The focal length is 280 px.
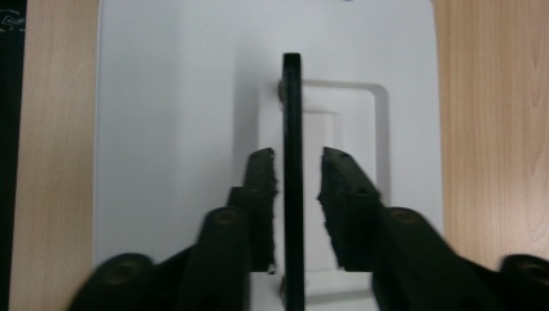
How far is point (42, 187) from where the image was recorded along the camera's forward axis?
0.244 m

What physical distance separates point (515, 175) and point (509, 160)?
0.021m

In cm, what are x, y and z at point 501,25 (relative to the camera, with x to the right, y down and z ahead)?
(27.9, -15.9, 34.3)

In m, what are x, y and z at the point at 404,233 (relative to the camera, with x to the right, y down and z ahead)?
(0.030, 0.018, 0.064)

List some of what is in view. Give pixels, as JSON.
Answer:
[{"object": "black carry handle", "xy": [291, 161]}]

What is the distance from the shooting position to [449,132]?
32.4 centimetres

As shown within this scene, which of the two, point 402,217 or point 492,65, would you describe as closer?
point 402,217

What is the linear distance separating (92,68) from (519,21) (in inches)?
19.23

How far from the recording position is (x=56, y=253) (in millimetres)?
245

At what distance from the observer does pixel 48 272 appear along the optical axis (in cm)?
24.3

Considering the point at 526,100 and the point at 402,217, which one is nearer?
the point at 402,217

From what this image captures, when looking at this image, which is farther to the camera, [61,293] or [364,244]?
[61,293]

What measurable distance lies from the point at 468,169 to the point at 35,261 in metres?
0.448

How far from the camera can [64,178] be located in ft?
0.813

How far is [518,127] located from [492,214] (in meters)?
0.112

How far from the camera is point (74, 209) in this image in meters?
0.248

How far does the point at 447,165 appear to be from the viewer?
12.69 inches

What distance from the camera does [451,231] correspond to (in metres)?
0.321
